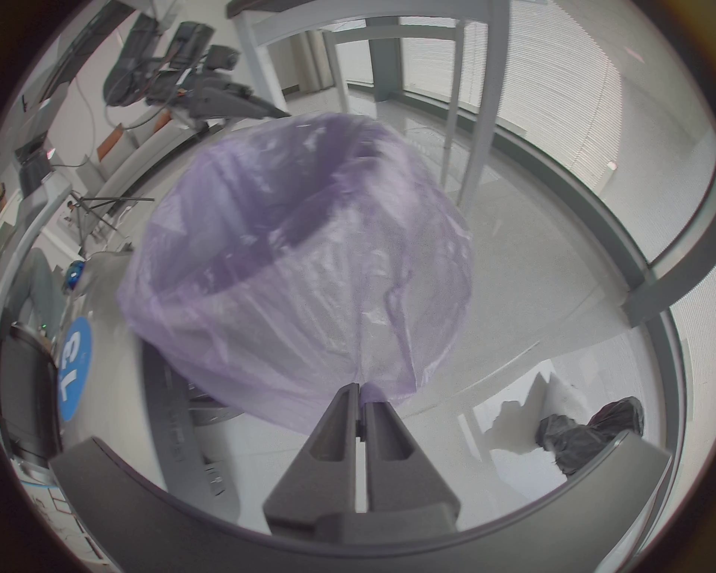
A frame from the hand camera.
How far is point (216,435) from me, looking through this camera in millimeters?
234 mm

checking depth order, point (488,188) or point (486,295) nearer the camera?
point (486,295)

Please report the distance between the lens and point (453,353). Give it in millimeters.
259 mm

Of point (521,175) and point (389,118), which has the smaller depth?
point (521,175)

